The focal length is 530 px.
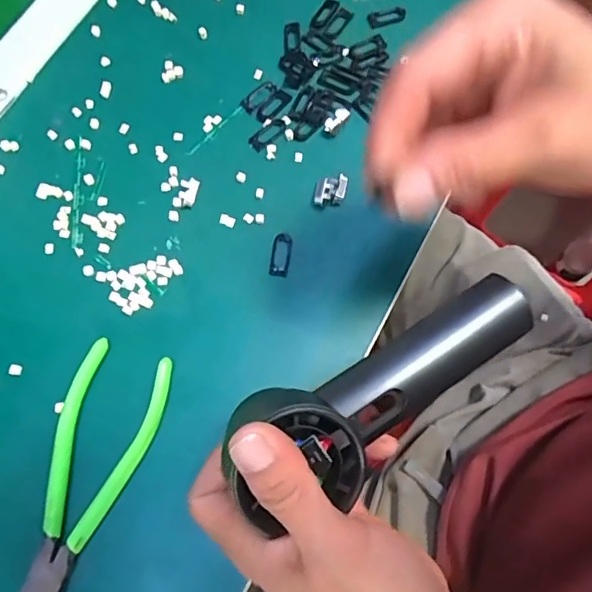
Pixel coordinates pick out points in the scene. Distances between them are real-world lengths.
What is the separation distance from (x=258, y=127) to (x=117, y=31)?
13.3cm

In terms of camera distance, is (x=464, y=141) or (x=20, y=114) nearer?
(x=464, y=141)

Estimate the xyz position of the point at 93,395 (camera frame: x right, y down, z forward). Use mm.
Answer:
(-119, 58, 310)

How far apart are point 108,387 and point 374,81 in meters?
0.272

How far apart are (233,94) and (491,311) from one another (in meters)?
0.237

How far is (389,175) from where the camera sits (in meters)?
0.204

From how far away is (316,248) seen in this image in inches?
13.32

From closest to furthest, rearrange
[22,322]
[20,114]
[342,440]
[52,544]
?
[342,440] < [52,544] < [22,322] < [20,114]

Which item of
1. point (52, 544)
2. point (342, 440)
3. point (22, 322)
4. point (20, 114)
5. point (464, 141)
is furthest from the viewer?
point (20, 114)

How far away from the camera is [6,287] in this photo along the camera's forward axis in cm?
33.1

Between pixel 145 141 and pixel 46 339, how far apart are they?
0.483ft

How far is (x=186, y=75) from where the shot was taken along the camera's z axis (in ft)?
1.236

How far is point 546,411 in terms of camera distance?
0.411 meters

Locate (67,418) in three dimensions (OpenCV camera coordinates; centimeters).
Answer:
(-13.2, 7.1, 30.5)

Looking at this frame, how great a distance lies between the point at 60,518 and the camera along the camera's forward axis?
286mm

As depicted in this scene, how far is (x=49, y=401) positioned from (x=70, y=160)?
0.528ft

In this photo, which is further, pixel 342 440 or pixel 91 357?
pixel 91 357

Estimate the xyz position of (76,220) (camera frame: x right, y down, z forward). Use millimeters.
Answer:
(-144, -50, 345)

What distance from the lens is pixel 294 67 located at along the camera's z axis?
37.7 centimetres

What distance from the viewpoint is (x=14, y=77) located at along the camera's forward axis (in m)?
0.374

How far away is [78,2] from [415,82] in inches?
12.52

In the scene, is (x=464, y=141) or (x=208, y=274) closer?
(x=464, y=141)

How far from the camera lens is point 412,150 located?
0.202 m
